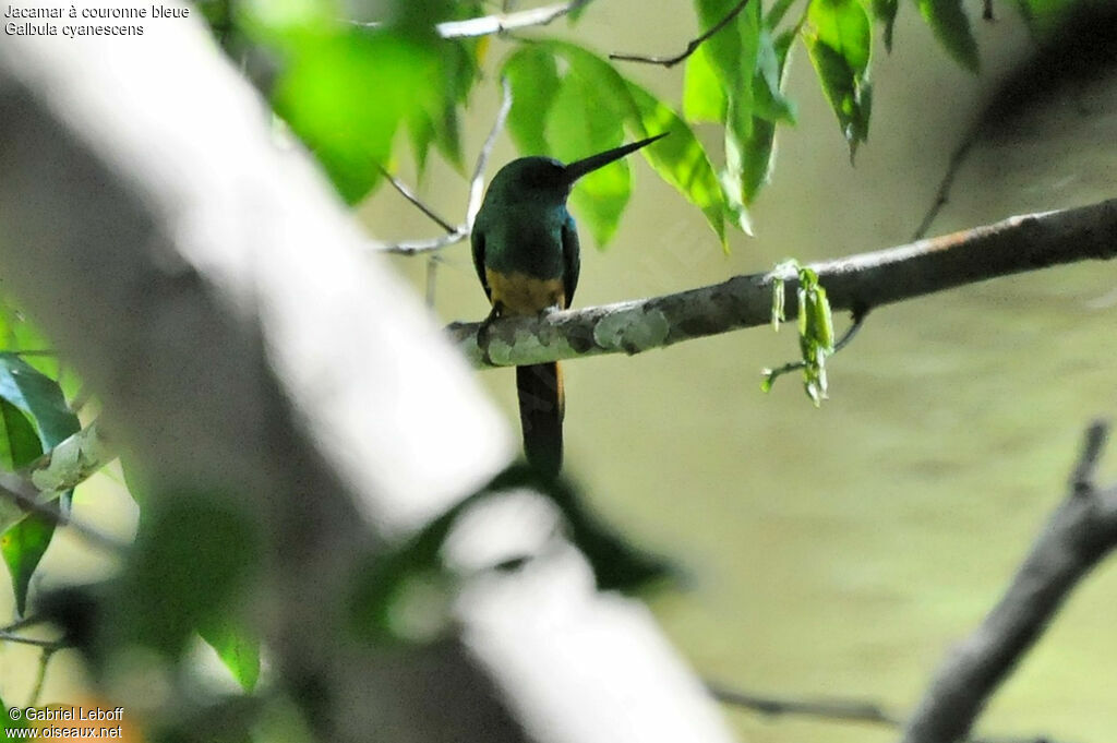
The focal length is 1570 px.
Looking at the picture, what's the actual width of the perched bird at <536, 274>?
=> approximately 0.051 m
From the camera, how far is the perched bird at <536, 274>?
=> approximately 0.813 m
